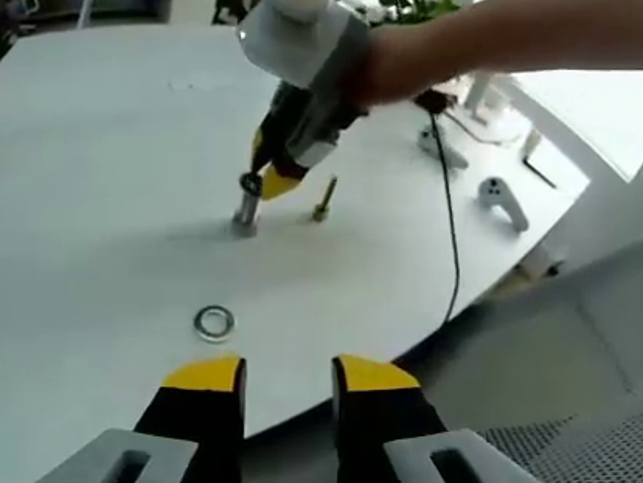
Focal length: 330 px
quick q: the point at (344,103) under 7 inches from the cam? nope
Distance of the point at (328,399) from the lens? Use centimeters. 26.2
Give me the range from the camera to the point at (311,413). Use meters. 0.251
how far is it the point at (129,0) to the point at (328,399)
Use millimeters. 5281
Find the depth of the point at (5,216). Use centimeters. 24.3
